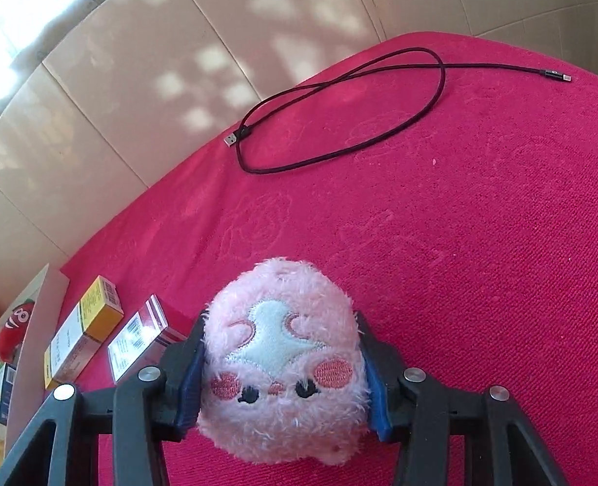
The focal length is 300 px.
**Question:** Taking depth into account, what's the distance between the surface at 33,321 and the pink plush toy at 284,366?
A. 35 centimeters B. 25 centimeters
**Answer:** A

**Question:** camera to the surface at 309,405 distance pls
A. 12 centimeters B. 7 centimeters C. 5 centimeters D. 19 centimeters
**Answer:** B

**Question:** delta depth the surface at 221,71 vs the surface at 126,299?
A. 9 centimeters B. 2 centimeters C. 5 centimeters D. 18 centimeters
**Answer:** A

**Question:** Would you say the pink plush toy at 284,366 is behind the surface at 33,321, depth-wise, from the camera's view?
A. Yes B. No
**Answer:** B

**Question:** is the surface at 36,229 closer than 60 centimeters to the camera
A. No B. Yes
**Answer:** B

**Question:** the depth at the surface at 398,421?
A. 57 centimeters B. 13 centimeters C. 27 centimeters D. 6 centimeters
**Answer:** D

**Question:** How far does the camera sit from the surface at 438,185?
A. 29 centimeters B. 15 centimeters
**Answer:** B

**Question:** Measure how far the surface at 309,405 and the surface at 221,71 are from each other.
A. 37 centimeters B. 65 centimeters
**Answer:** A

